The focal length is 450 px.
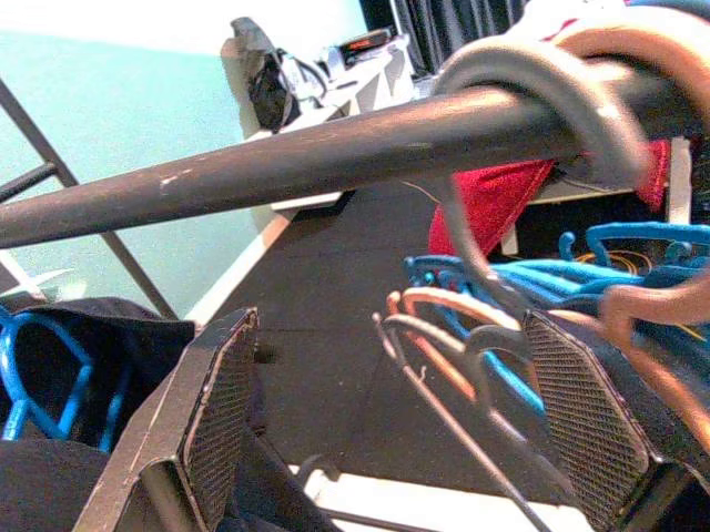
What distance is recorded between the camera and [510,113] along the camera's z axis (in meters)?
0.092

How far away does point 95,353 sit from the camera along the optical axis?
0.233 m

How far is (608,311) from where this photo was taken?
0.113m

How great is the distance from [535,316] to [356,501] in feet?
2.989

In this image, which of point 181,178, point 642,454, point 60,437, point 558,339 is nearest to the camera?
point 642,454

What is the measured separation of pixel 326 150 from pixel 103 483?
0.080 m

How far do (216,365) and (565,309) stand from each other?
0.282 feet

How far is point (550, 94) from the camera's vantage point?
0.086 metres

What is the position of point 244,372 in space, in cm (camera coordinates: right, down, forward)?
(-2.4, 2.4, 9.6)

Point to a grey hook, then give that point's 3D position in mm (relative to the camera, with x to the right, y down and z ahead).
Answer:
(555, 93), at (38, -31, 85)

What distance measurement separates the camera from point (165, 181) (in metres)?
0.134

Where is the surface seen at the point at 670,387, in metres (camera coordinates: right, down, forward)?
(0.074, 0.030, 0.105)

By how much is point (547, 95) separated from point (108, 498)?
100 mm

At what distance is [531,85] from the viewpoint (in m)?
0.089

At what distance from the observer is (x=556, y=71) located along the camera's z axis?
85 millimetres

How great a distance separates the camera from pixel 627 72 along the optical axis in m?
0.083

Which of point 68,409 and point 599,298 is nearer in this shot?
point 599,298

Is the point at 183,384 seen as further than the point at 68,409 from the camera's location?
No
